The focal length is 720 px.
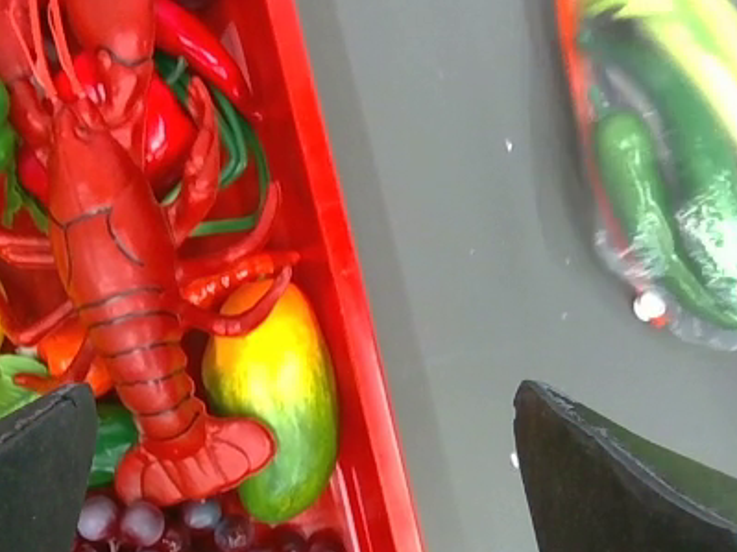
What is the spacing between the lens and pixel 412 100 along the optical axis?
44.2 cm

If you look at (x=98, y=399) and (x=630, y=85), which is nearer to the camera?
(x=98, y=399)

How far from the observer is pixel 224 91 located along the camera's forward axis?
0.388 meters

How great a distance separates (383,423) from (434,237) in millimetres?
139

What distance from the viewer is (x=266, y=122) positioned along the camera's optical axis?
390 mm

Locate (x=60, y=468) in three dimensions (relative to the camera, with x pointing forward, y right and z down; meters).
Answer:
(0.122, -0.055, 0.034)

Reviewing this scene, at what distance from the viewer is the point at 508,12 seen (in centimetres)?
46.2

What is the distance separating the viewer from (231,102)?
1.292ft

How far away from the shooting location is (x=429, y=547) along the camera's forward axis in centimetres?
40.4

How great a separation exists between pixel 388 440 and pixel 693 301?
0.214 metres

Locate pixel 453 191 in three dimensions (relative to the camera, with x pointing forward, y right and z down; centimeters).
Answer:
(43.8, 4.9, -5.0)

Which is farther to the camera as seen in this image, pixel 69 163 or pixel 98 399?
pixel 98 399

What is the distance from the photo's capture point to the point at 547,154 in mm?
452

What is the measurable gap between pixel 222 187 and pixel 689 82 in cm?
26.6

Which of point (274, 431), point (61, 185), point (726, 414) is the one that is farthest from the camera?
point (726, 414)

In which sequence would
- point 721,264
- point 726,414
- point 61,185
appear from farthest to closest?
point 726,414 > point 721,264 > point 61,185

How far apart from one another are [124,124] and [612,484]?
0.902 ft

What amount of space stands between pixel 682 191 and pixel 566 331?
0.100 m

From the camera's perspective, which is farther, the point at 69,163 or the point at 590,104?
the point at 590,104

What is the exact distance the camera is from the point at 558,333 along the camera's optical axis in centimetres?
43.7

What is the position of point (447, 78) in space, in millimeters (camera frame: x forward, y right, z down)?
(448, 47, -119)

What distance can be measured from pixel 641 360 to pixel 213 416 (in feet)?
0.856

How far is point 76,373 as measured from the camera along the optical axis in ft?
1.068
